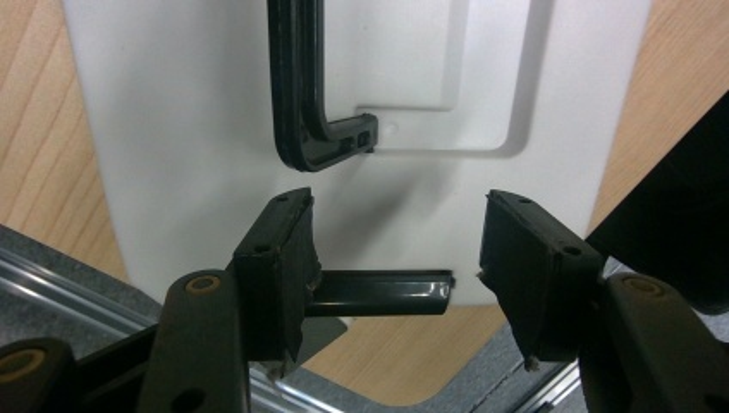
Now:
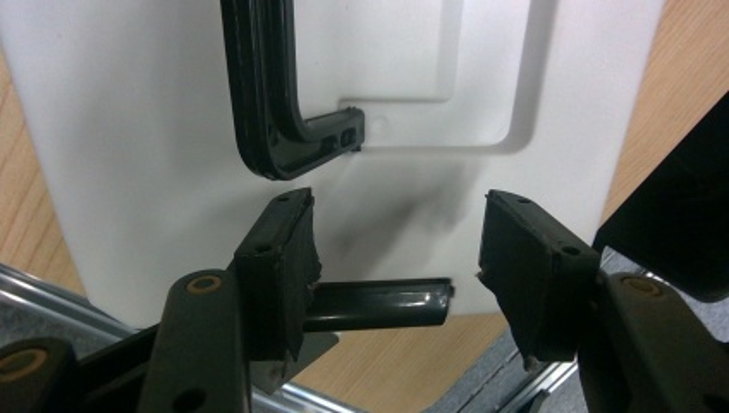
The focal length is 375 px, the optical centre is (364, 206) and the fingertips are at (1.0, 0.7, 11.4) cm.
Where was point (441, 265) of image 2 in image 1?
[443, 258]
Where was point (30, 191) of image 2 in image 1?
[79, 181]
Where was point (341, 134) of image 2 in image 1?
[357, 136]
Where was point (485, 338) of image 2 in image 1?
[486, 330]
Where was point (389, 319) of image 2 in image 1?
[392, 307]
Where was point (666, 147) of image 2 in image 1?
[655, 157]
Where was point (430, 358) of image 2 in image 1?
[433, 349]
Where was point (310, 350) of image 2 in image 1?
[320, 336]
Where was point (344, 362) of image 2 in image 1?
[352, 350]
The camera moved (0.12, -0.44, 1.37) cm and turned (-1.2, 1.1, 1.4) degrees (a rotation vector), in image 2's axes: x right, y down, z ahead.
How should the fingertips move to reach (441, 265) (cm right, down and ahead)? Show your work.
Same point in image 1: (443, 258)
Lens distortion: small
Corrected for the turn = (443, 258) rotated by (1.2, -1.1, -1.4) degrees = (436, 248)
Parallax in y = 248 - 265 = -17 px
Pixels from centre = 248 - 206 = 42 px
Depth = (focal length * move down - pixels from centre * move ahead) / parallax = (375 * (-0.44) - 42 * 1.37) / (-17) = (-165 - 57.54) / (-17) = -222.54 / (-17) = 13.1 cm
Right of the camera = (x - centre x) * depth / focal length = (441 - 364) * 13.1 / 375 = 2.7 cm
Down from the camera = (y - centre y) * depth / focal length = (265 - 206) * 13.1 / 375 = 2.1 cm
Offset = (right, down, depth) - fingertips = (2.7, 2.1, 13.1) - (1.0, 0.7, 11.4) = (1.7, 1.4, 1.7) cm
Between the fingers? maybe
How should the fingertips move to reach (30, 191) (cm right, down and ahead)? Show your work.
Same point in image 1: (79, 181)
Lens distortion: small
Corrected for the turn = (79, 181) rotated by (1.2, -1.1, -1.4) degrees = (66, 180)
Parallax in x = 66 - 30 = 36 px
Pixels from centre = 66 - 364 = -298 px
Depth = (focal length * move right - pixels from centre * move ahead) / parallax = (375 * 0.12 - (-298) * 1.37) / 36 = (45 - (-408.26)) / 36 = 453.26 / 36 = 12.6 cm
Right of the camera ~ -11.4 cm
Down from the camera ~ -0.5 cm
Offset = (right, down, depth) - fingertips = (-11.4, -0.5, 12.6) - (1.0, 0.7, 11.4) = (-12.4, -1.2, 1.2) cm
Between the fingers? no
